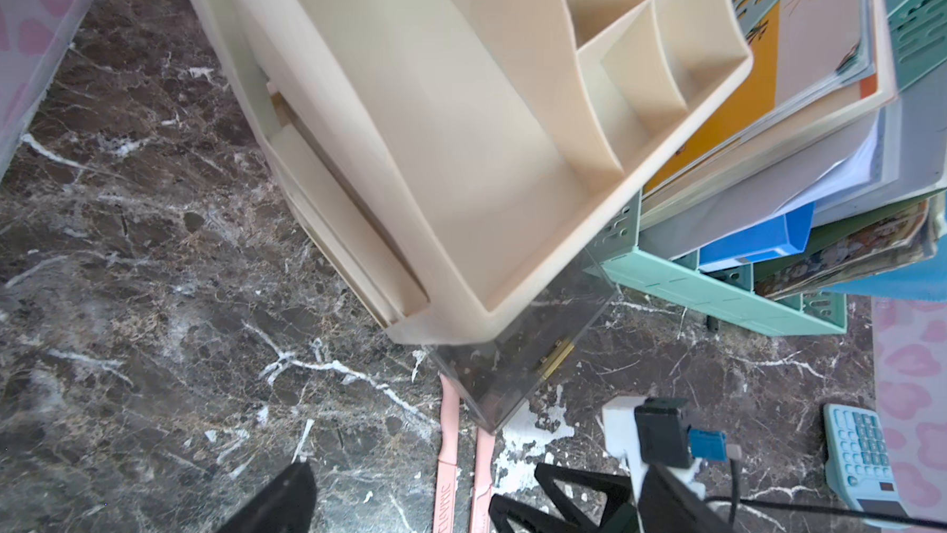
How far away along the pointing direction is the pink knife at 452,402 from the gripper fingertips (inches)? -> Still 8.2 inches.
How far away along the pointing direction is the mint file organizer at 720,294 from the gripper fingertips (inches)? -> Still 11.6 inches.
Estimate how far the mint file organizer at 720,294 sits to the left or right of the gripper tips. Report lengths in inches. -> Something like 11.1 inches to the right.
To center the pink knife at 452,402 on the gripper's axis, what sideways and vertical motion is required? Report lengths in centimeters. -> To line the gripper up with the pink knife at 452,402 in its own frame, it should move 2.2 centimeters to the left and 17.8 centimeters down.
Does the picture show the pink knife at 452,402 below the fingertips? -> No.
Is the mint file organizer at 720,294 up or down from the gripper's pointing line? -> In the gripper frame, the vertical direction toward the mint file organizer at 720,294 is down.
